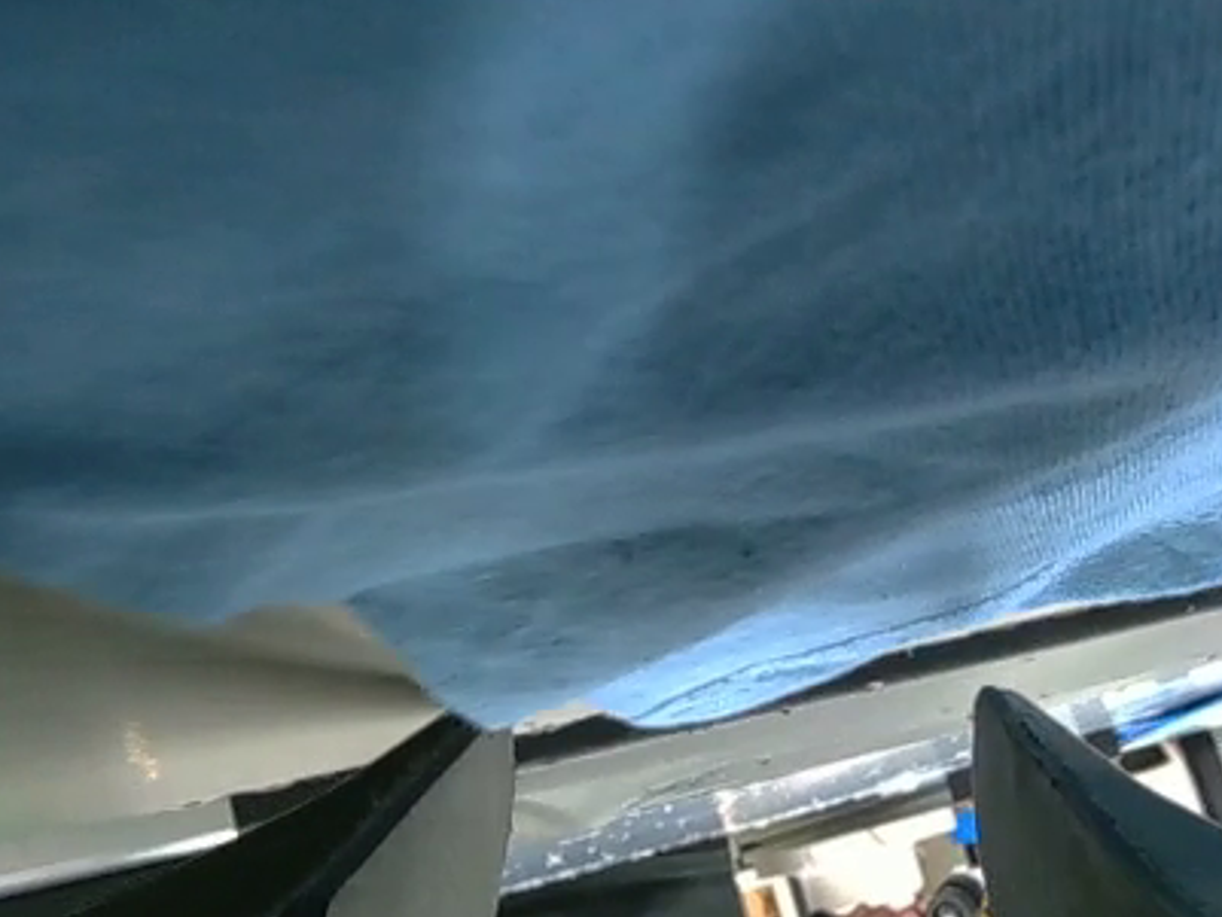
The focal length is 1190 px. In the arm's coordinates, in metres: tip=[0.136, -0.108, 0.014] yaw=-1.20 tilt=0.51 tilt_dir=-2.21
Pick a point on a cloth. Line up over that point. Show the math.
Cloth: at (696, 272)
Going straight down, the gripper lands at: (736, 718)
Error right in the image ≈ 0.001 m
Error up in the image ≈ 0.102 m
Image right, in the arm's axes = (cos(yaw), sin(yaw)) = (cos(-1.20), sin(-1.20)) = (0.362, -0.932)
Image up, in the arm's axes = (-sin(yaw), cos(yaw)) = (0.932, 0.362)
Move = error right × image right + error up × image up = 0.001 × (0.362, -0.932) + 0.102 × (0.932, 0.362) = (0.095, 0.036) m
Target = tip + move = (0.136, -0.108) + (0.095, 0.036) = (0.231, -0.072) m
Length of the move = √(0.095² + 0.036²) = 0.102 m
Lined up to begin with (within 0.02 m)? 0.102 ≥ 0.02, so no
